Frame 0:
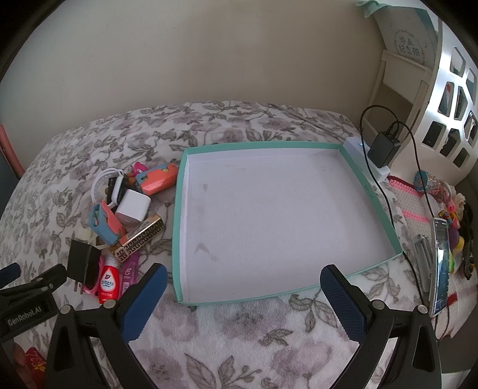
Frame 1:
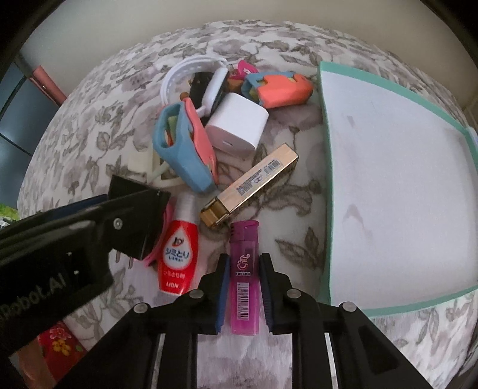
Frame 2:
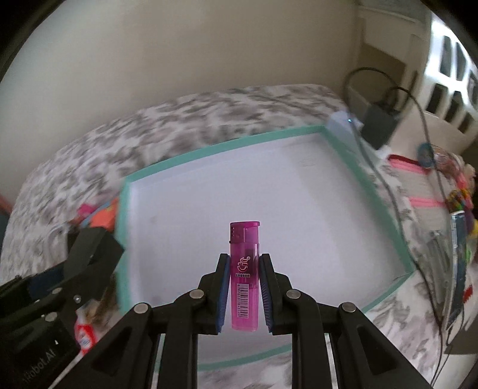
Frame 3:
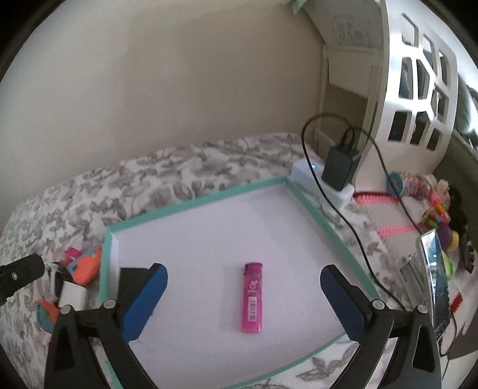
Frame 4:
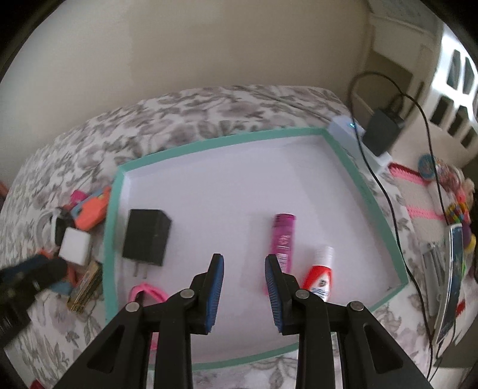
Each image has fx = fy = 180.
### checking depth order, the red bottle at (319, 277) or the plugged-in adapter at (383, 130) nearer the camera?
The red bottle

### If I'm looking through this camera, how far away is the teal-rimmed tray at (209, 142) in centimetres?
21.6 cm

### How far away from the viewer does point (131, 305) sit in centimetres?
6.5 cm

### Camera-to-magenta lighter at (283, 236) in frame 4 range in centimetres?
16.9 cm

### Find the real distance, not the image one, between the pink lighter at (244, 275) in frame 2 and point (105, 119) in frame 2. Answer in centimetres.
59.0 cm

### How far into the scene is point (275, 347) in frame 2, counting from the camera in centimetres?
13.3 cm

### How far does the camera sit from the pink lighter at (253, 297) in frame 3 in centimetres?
17.5 cm

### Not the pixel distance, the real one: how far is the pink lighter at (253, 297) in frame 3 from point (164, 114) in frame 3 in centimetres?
46.7 cm

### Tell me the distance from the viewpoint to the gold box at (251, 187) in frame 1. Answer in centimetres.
12.2 cm

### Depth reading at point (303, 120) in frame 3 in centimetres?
49.2 cm

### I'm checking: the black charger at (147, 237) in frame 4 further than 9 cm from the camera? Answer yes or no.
Yes

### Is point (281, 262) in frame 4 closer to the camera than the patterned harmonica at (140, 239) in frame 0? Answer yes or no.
Yes

